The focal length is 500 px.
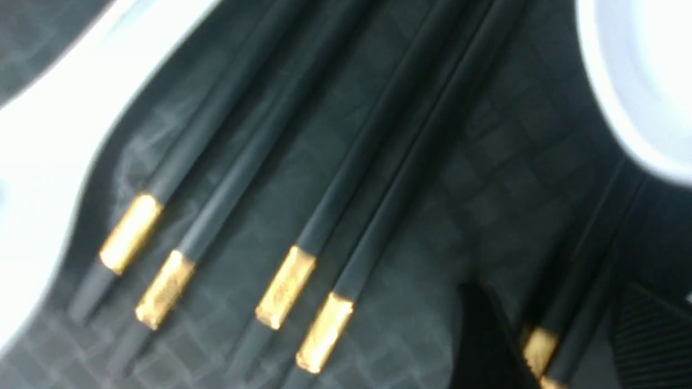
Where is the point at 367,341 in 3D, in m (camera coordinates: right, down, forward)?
(0.005, 0.036, 0.123)

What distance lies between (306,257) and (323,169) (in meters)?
0.021

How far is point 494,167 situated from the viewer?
0.111m

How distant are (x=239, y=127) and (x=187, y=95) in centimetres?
1.3

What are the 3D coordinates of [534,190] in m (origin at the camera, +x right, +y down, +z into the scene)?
(0.042, -0.001, 0.112)

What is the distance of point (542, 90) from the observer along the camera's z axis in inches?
4.20

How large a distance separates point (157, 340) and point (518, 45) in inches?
4.32

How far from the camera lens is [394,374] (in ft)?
0.409

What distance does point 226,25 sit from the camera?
10.6 centimetres

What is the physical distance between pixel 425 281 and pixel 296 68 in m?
0.057

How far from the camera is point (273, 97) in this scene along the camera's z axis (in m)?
0.110

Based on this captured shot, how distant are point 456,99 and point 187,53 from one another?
0.193 feet

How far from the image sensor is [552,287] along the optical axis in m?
0.117

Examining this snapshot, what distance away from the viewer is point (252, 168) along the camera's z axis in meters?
0.112

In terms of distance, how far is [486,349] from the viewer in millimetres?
83

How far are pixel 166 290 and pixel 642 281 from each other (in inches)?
4.37

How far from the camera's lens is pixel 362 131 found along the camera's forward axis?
0.109 m

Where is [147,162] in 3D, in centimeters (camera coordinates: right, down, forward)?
(-4.6, -0.7, 11.5)
